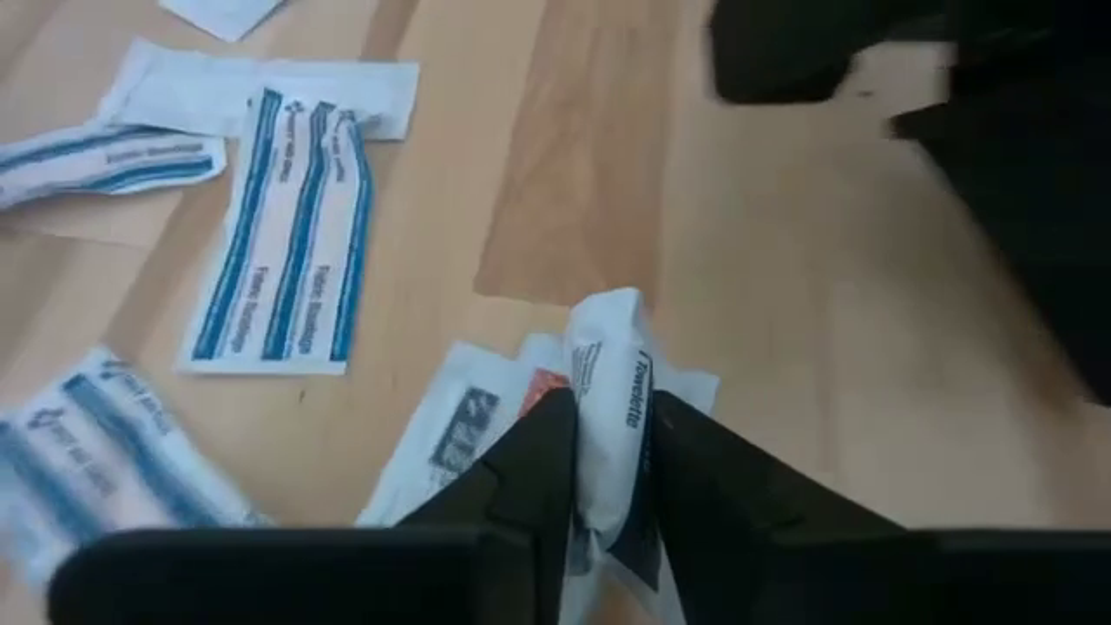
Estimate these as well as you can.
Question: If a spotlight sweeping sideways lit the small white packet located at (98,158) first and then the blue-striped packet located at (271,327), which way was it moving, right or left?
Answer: right

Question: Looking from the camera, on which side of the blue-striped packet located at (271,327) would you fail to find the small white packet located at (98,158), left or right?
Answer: right

